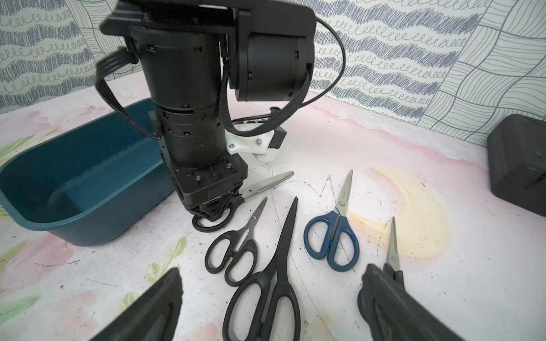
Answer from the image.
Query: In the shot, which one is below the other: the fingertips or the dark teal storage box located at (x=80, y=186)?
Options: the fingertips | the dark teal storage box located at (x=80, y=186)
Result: the fingertips
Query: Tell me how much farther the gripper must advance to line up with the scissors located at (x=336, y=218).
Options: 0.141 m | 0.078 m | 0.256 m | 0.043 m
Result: 0.141 m
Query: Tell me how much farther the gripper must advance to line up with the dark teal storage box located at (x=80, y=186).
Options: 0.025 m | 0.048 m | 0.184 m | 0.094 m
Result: 0.184 m
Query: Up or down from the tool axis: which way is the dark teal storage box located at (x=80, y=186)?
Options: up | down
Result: down
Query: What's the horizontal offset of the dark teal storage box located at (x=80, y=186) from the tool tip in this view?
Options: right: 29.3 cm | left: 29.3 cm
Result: left: 29.3 cm
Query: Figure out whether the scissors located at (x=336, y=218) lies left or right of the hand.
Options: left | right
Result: right
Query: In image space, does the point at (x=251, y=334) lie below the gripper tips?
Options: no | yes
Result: yes
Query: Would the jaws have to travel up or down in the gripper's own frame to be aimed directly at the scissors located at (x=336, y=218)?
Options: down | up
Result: down
